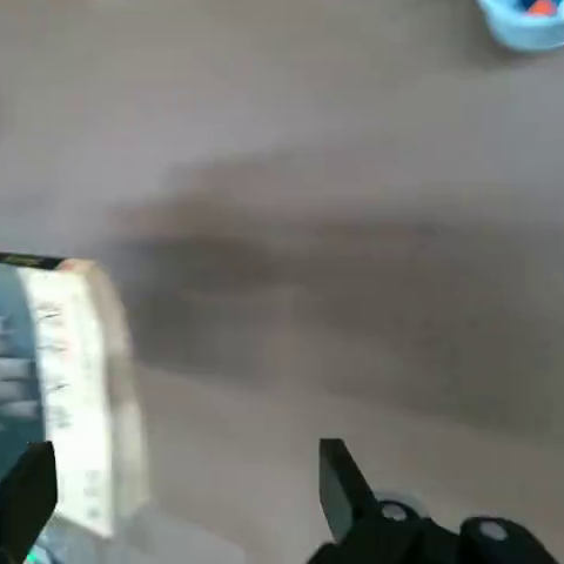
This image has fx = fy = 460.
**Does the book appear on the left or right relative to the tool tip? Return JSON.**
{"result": "left"}

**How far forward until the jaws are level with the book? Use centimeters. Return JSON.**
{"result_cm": 17.6}

